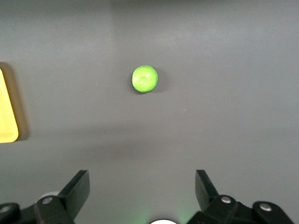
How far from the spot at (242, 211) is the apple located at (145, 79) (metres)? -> 0.410 metres
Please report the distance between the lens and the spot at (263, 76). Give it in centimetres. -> 54.3 centimetres
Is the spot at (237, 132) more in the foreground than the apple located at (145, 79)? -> No
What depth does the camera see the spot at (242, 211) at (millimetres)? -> 101 millimetres
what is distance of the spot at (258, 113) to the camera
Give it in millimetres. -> 570 millimetres
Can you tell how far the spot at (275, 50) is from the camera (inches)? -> 20.7 inches
